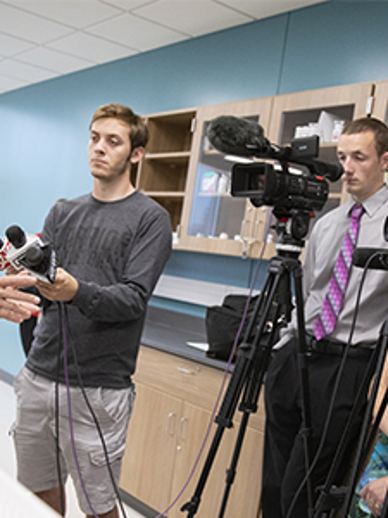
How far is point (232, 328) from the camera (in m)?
2.80
